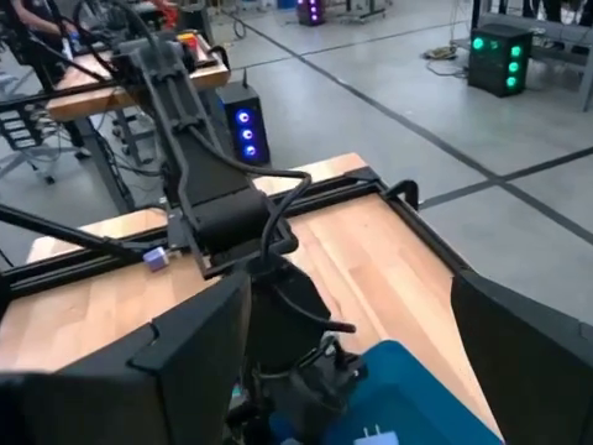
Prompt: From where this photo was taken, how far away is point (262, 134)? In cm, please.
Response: Around 268.4cm.

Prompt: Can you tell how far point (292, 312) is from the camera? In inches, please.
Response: Depth: 11.4in.

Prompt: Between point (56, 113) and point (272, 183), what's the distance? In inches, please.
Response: Approximately 50.0in.

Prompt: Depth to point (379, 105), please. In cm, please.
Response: It's roughly 337.4cm from the lens.

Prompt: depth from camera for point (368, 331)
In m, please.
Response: It's roughly 0.554m from the lens.

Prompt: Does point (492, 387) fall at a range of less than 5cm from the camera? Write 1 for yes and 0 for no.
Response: 0

